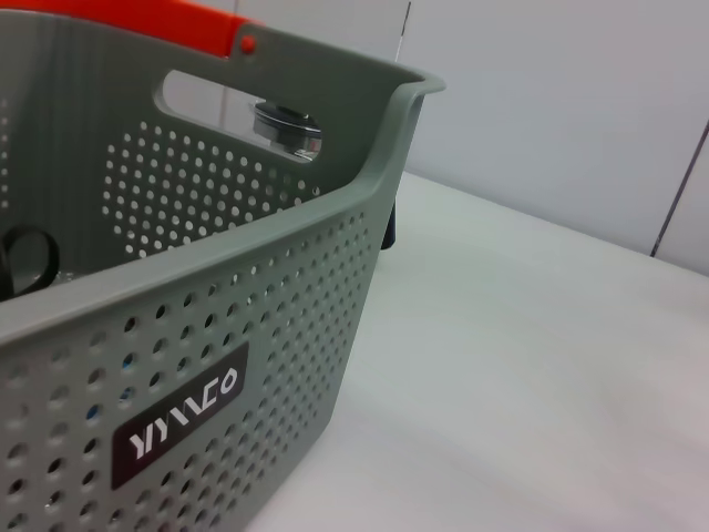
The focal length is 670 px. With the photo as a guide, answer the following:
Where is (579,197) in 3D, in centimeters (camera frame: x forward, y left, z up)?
(86.2, -29.6, 9.3)

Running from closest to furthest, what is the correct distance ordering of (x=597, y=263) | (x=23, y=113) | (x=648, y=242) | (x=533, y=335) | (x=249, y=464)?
(x=249, y=464) < (x=23, y=113) < (x=533, y=335) < (x=597, y=263) < (x=648, y=242)

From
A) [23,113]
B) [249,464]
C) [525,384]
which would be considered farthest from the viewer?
[525,384]

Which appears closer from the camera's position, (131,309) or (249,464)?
(131,309)

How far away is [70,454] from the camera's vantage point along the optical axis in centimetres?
16.3

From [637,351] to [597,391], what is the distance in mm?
99

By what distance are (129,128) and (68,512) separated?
292 mm

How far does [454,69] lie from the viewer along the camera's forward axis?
88.0cm

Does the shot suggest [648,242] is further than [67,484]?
Yes

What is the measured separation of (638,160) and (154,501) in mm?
767

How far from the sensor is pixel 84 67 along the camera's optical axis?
1.326ft

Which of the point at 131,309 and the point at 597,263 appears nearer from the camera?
the point at 131,309

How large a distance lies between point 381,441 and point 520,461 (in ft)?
0.267

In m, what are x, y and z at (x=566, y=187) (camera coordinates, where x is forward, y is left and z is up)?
(0.865, -0.280, 0.106)

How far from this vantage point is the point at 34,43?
0.389 meters

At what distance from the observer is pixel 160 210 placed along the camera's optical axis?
42.0cm

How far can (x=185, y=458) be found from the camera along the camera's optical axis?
210 millimetres

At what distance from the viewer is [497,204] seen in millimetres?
879

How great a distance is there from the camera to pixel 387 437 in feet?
1.246

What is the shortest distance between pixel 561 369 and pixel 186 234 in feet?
0.937

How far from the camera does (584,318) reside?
1.956ft

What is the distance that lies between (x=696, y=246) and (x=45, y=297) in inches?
32.95

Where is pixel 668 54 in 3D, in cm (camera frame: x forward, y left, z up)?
(77.4, -36.5, 24.6)
